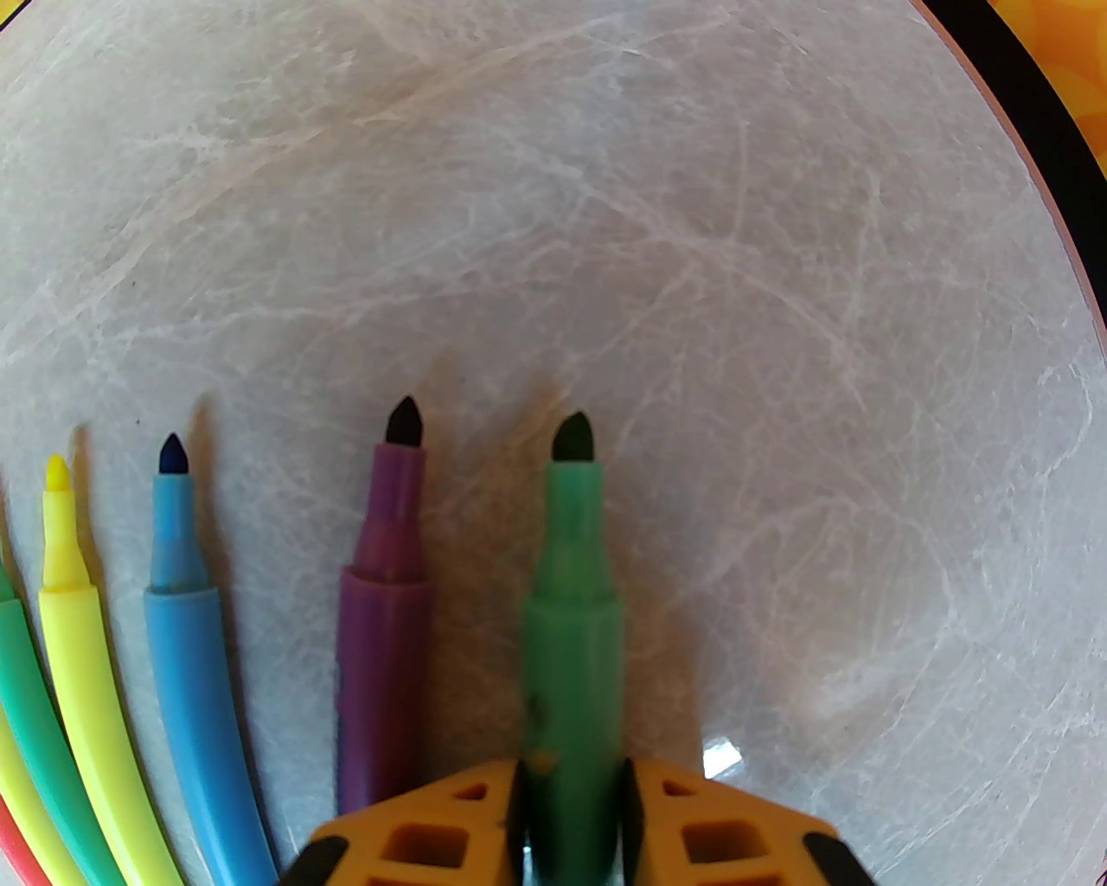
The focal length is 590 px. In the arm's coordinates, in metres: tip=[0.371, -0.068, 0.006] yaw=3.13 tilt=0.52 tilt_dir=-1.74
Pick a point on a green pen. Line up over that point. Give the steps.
Green pen: at (573, 621)
Spot straight below the gripper: (571, 764)
Error right in the picture: about 0.000 m
Error up in the picture: about 0.028 m
Picture right, in the arm's axes = (cos(yaw), sin(yaw)) = (cos(3.13), sin(3.13)) = (-1.000, 0.012)
Picture up, in the arm's axes = (-sin(yaw), cos(yaw)) = (-0.012, -1.000)
Move = error right * picture right + error up * picture up = 0.000 * (-1.000, 0.012) + 0.028 * (-0.012, -1.000) = (0.000, -0.028) m
Target = tip + move = (0.371, -0.068) + (0.000, -0.028) = (0.371, -0.096) m
Length of the move = sqrt(0.000^2 + (-0.028)^2) = 0.028 m
Already lined up (within 0.02 m)? 0.028 >= 0.02, so no
